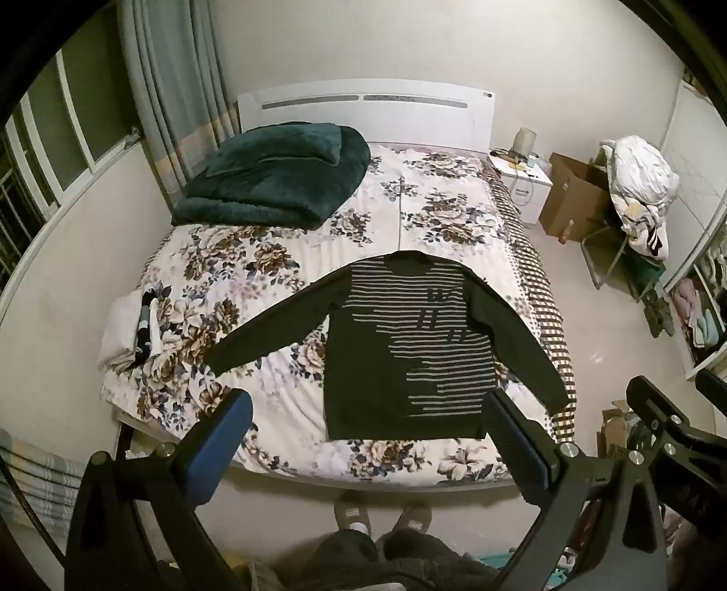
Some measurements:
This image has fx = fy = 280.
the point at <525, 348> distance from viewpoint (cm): 70
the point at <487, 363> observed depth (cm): 69
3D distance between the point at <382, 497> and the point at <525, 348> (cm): 73
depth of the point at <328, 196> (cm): 105
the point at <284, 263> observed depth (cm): 96
